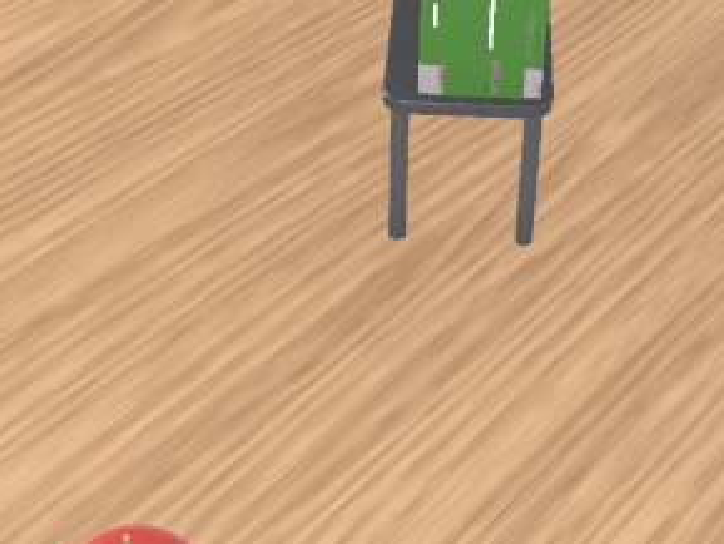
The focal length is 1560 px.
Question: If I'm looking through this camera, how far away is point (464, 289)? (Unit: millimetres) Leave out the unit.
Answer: 841

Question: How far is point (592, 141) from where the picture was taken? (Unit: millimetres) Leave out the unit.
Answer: 953

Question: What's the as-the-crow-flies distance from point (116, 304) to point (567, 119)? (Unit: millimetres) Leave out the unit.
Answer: 316

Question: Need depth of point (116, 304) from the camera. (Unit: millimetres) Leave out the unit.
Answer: 831

